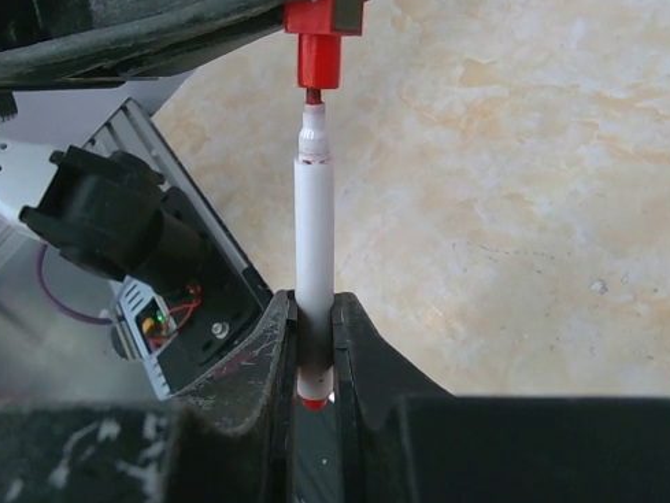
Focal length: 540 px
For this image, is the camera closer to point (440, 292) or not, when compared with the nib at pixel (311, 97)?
no
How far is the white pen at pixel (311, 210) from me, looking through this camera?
119mm
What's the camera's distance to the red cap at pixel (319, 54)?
102mm
